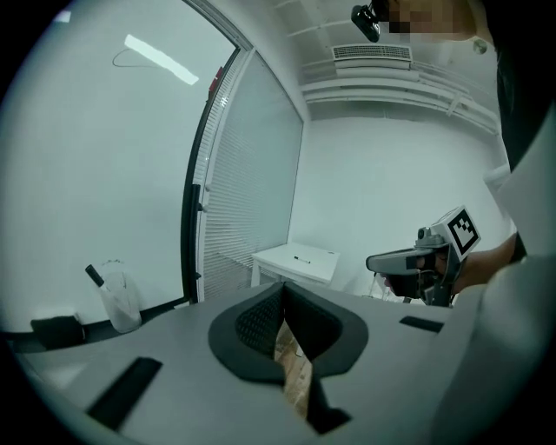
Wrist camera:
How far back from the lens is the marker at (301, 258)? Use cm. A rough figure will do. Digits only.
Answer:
109
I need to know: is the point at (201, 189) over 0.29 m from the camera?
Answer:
yes
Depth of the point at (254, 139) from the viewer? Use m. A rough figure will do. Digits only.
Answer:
0.85
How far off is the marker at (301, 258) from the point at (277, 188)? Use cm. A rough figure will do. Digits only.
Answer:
69
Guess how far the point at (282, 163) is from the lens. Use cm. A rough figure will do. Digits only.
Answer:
127
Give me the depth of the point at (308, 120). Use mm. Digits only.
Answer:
1670
